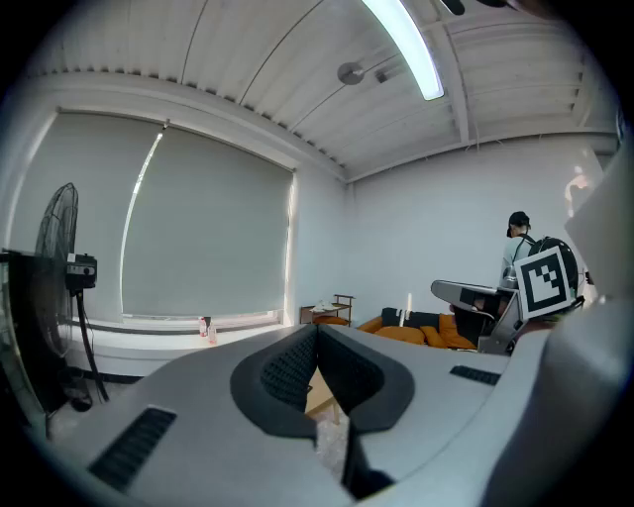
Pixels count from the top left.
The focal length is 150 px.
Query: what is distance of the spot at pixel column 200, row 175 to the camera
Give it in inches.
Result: 57 inches.
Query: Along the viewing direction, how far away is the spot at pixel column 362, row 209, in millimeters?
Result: 2905 millimeters.
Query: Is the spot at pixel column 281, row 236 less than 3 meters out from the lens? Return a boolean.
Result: True
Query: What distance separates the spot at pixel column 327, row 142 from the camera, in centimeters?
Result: 224 centimeters.
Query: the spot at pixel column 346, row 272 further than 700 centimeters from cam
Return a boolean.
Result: False
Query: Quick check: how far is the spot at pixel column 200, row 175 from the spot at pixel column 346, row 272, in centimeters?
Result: 282 centimeters.
